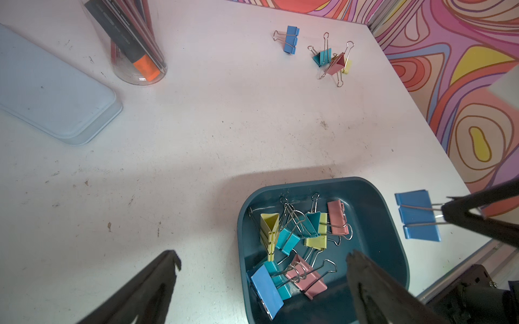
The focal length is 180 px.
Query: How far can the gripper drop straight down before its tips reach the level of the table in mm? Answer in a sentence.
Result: To bring its tips level with the table, the hand must descend 181 millimeters.
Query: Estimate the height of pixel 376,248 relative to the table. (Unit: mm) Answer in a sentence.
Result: Relative to the table, the height of pixel 376,248 is 22 millimeters.
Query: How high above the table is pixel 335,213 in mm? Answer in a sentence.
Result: Pixel 335,213 is 22 millimeters above the table.
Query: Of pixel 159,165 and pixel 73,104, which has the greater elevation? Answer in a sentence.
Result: The one that's higher is pixel 73,104.
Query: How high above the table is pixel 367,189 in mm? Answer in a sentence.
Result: Measured up from the table, pixel 367,189 is at 57 millimeters.
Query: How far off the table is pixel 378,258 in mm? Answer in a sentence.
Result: Pixel 378,258 is 21 millimeters above the table.
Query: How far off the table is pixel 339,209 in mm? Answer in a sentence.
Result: Measured up from the table, pixel 339,209 is at 27 millimeters.
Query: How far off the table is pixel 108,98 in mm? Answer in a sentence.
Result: Pixel 108,98 is 30 millimeters above the table.
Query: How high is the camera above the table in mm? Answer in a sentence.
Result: The camera is 284 millimeters above the table.
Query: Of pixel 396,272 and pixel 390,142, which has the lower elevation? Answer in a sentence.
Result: Of pixel 396,272 and pixel 390,142, pixel 390,142 is lower.
